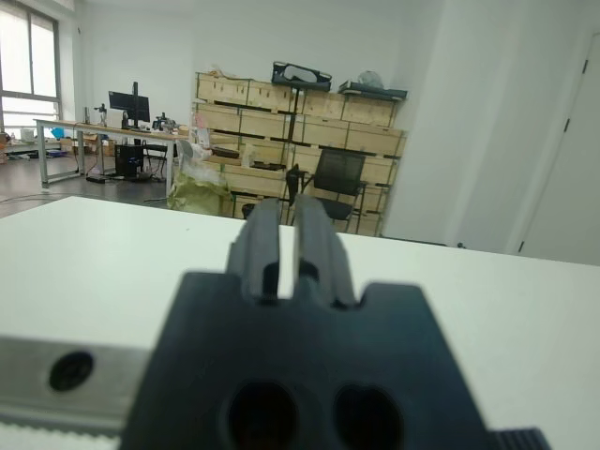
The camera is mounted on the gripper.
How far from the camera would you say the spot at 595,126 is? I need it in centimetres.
171.7 centimetres
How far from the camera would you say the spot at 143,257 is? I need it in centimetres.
41.5 centimetres
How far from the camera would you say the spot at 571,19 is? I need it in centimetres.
186.1 centimetres
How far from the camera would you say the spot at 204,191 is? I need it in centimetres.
246.8 centimetres
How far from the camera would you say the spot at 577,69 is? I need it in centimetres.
189.1 centimetres
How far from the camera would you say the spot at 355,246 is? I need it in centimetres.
59.9 centimetres
